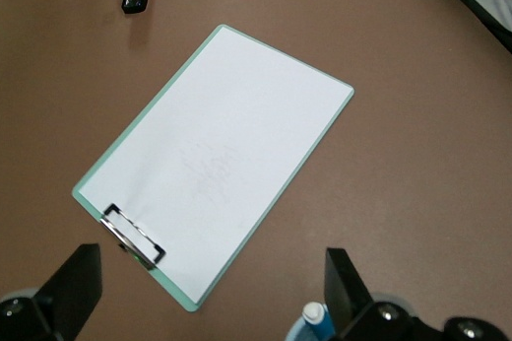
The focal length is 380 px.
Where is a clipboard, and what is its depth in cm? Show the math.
Position in the image: (190, 179)
Endpoints: (132, 253), (279, 51)
Size in pixels = sqrt((279 - 132)**2 + (253 - 51)**2) = 250 px
True size ~ 30.6 cm
Distance = focal length * true size / size in pixels = 380 * 30.6 / 250 = 46.5 cm
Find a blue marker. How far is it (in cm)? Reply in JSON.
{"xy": [316, 316], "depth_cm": 25.4}
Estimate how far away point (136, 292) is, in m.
0.405
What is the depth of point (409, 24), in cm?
48.5
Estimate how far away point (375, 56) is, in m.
0.473
